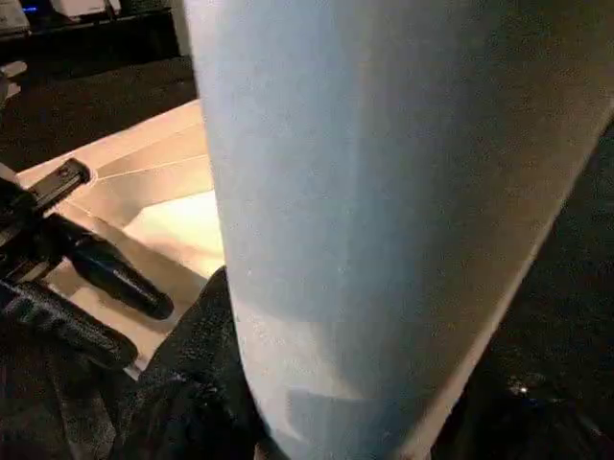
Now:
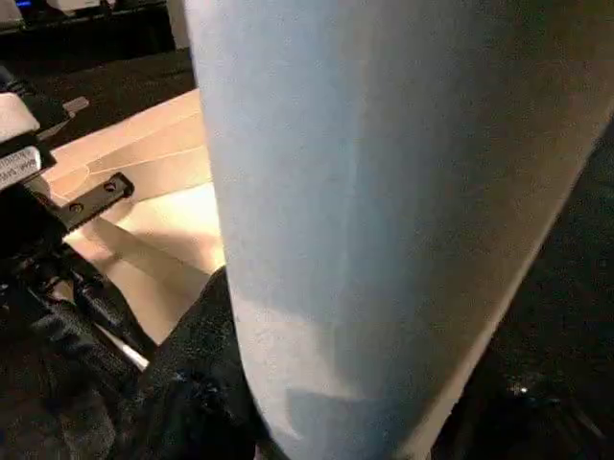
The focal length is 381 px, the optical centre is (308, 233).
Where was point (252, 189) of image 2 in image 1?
moved
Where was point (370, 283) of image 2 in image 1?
moved
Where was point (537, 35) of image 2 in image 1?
on the gripper
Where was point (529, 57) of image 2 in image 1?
on the gripper
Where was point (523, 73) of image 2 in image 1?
on the gripper
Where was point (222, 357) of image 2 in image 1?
on the gripper
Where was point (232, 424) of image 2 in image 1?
on the gripper
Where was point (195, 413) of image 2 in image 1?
on the gripper
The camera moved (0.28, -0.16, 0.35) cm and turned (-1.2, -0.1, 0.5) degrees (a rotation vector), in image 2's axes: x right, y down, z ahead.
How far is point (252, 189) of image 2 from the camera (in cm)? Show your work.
In image 1: it moved, so can't triangulate
Depth by eye ≈ 4.9 cm
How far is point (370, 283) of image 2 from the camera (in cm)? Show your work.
In image 1: it moved, so can't triangulate
Depth by eye ≈ 4.9 cm
